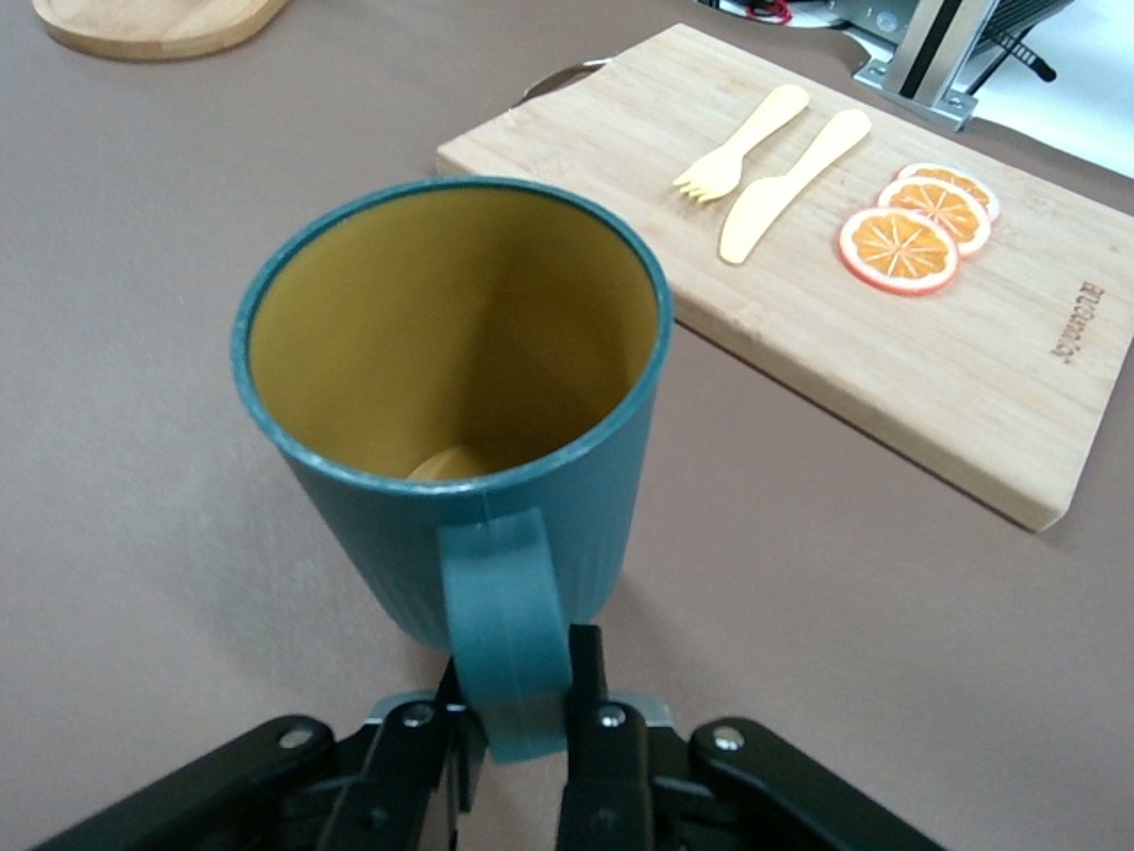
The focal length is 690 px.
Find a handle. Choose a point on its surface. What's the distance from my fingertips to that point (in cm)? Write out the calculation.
Where the fingertips would meet: at (529, 693), depth ~ 16.4 cm
Handle: at (505, 619), depth ~ 10.4 cm
Forward = object depth - fingertip depth = 10.4 - 16.4 = -6.0 cm
Right of the fingertips ~ 0.0 cm
Down from the fingertips ~ -3.4 cm
Total distance = sqrt(forward**2 + right**2 + down**2) = sqrt((-6.0)**2 + 0.0**2 + (-3.4)**2) = 6.9 cm
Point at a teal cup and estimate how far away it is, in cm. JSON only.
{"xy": [450, 344], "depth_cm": 18.1}
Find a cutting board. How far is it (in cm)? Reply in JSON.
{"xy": [147, 31], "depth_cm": 41.3}
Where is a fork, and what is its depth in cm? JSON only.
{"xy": [711, 178], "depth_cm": 35.4}
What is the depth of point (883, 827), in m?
0.091
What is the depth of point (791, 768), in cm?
10.4
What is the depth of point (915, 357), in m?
0.297
